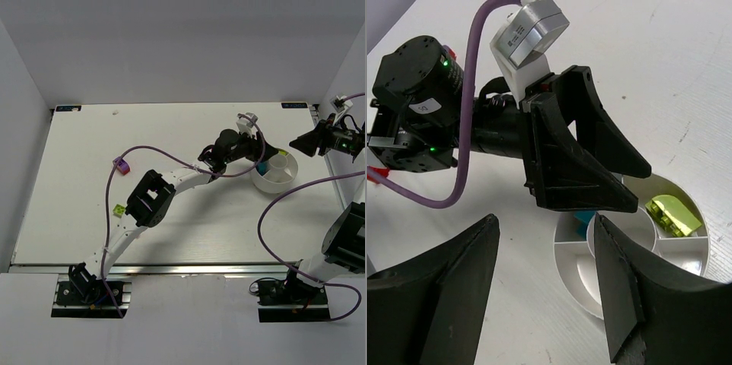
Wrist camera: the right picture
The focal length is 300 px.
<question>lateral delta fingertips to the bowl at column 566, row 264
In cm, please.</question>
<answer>Right by 1.5 cm</answer>
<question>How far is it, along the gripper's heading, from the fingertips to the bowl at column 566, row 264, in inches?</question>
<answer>~2.5 in</answer>
